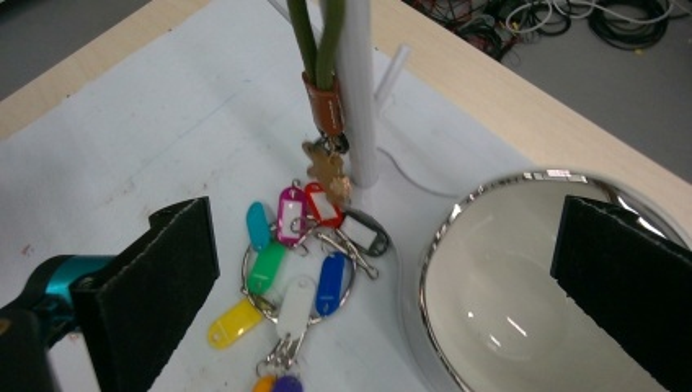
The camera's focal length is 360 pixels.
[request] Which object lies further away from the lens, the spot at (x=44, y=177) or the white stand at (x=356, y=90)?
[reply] The spot at (x=44, y=177)
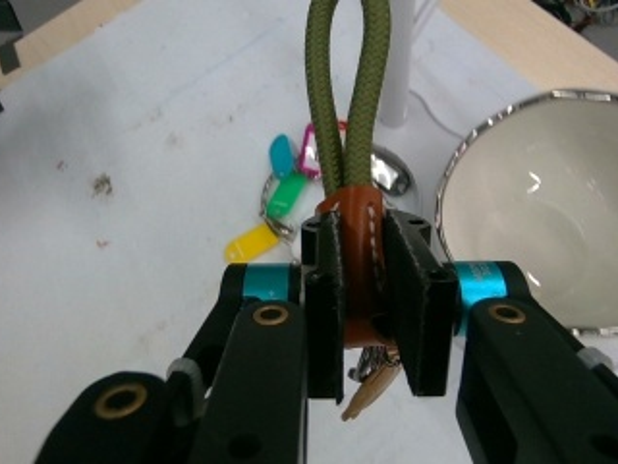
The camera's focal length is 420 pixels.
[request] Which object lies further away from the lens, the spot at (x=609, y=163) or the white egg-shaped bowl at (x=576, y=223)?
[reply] The white egg-shaped bowl at (x=576, y=223)
